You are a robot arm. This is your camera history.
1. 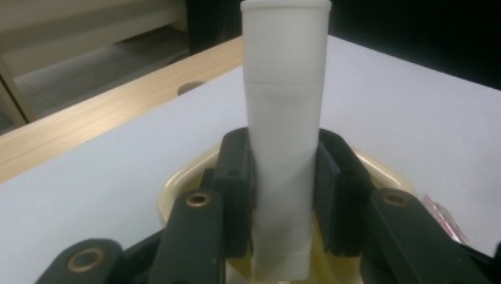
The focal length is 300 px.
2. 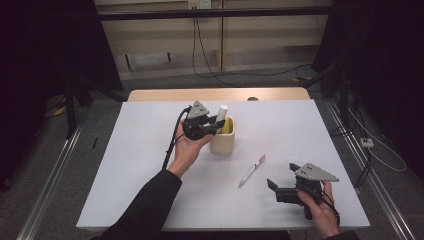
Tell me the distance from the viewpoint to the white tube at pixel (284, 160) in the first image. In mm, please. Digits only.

90

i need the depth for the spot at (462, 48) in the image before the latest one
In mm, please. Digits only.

497

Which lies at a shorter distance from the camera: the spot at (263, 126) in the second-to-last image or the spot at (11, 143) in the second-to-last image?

spot at (263, 126) in the second-to-last image

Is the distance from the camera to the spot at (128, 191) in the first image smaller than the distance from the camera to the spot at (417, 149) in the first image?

yes

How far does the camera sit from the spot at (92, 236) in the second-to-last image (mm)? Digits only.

211

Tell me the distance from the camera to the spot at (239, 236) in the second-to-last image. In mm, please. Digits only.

80

